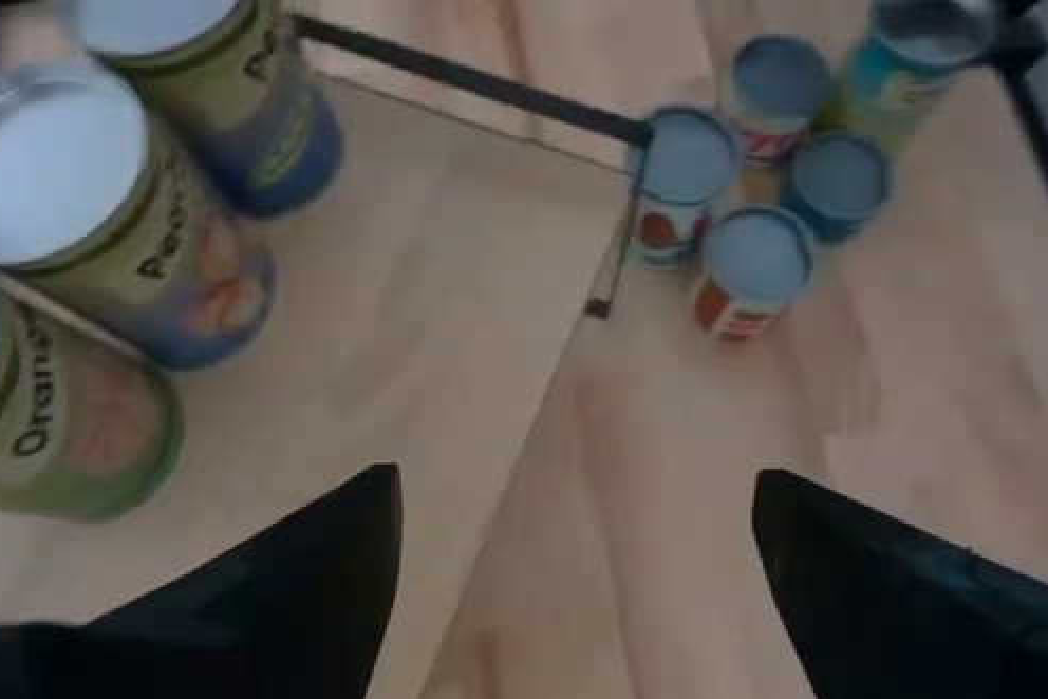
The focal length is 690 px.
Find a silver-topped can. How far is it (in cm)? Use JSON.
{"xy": [687, 161], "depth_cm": 38.1}
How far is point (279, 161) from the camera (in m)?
0.267
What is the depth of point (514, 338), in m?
0.277
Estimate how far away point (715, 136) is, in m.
0.384
